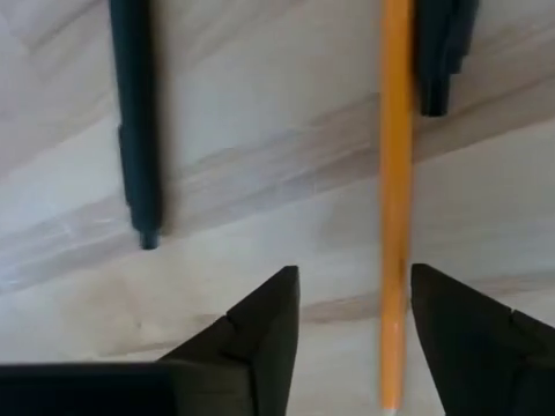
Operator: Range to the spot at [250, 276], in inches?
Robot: Roughly 5.4 inches.
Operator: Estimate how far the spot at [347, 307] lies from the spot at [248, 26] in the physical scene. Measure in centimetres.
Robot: Roughly 9.2 centimetres.
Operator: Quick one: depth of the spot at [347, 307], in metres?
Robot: Roughly 0.126 metres.
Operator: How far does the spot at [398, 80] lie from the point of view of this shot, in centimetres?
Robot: Roughly 8.7 centimetres.
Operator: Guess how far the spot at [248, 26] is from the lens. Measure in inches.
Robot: Roughly 3.9 inches.
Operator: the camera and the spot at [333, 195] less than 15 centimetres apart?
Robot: Yes.
